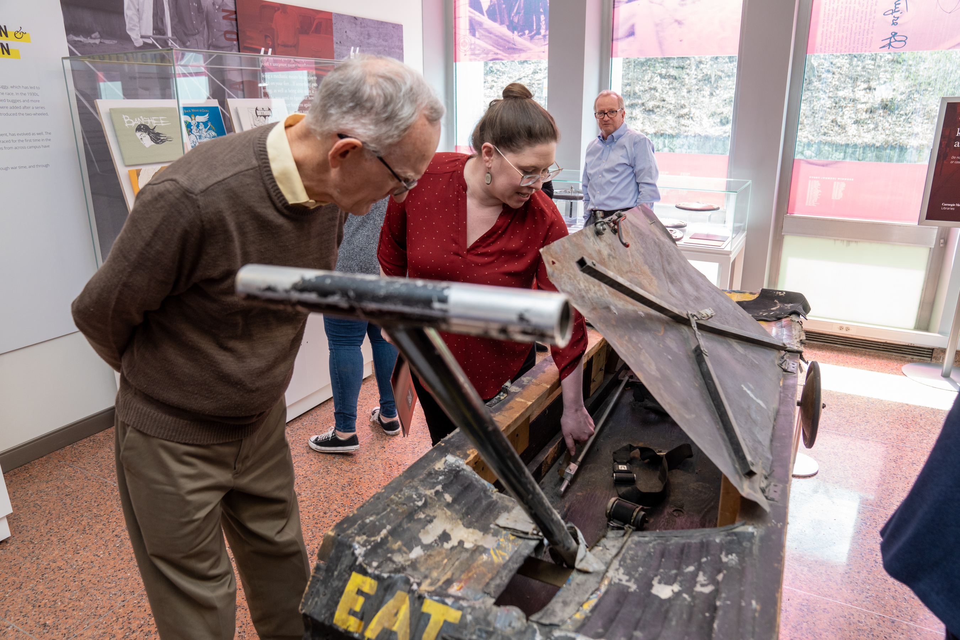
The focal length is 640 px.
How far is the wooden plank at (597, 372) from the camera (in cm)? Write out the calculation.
Endpoints: (600, 343), (593, 393)
Physical size ≈ 17.6 cm
Apparent size = sqrt((600 - 593)^2 + (393 - 343)^2) = 50 px
Depth = focal length * physical size / apparent size = 640 * 17.6 / 50 = 225.3 cm
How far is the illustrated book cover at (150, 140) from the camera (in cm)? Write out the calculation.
Endpoints: (115, 134), (181, 134)
Physical size ≈ 30.4 cm
Apparent size = 181 - 115 = 66 px
Depth = focal length * physical size / apparent size = 640 * 30.4 / 66 = 294.8 cm
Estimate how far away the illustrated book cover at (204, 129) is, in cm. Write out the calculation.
Endpoints: (185, 105), (196, 145)
Physical size ≈ 19.7 cm
Apparent size = sqrt((196 - 185)^2 + (145 - 105)^2) = 41 px
Depth = focal length * physical size / apparent size = 640 * 19.7 / 41 = 307.5 cm
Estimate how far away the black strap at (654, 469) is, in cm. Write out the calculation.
Endpoints: (612, 455), (692, 455)
Physical size ≈ 20.8 cm
Apparent size = 692 - 612 = 80 px
Depth = focal length * physical size / apparent size = 640 * 20.8 / 80 = 166.4 cm
